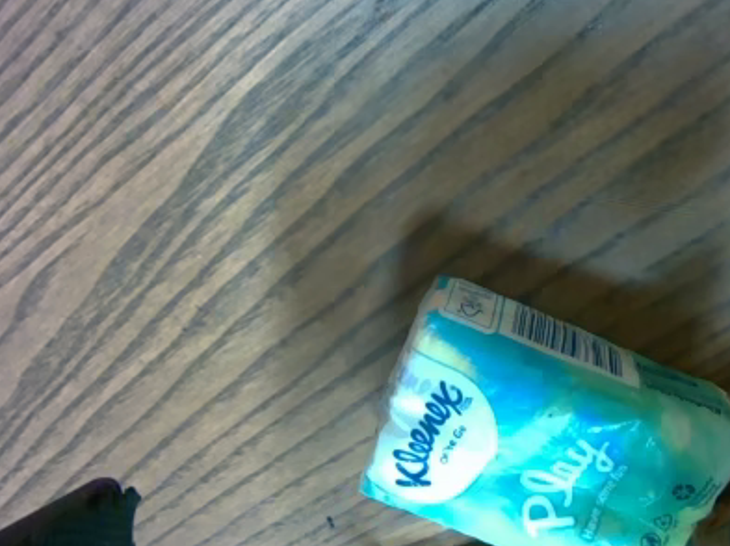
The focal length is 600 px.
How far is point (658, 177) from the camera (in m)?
0.13
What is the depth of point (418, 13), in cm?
12.6
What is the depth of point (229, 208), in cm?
14.9
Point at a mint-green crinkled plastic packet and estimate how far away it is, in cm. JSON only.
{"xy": [558, 446], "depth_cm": 12.4}
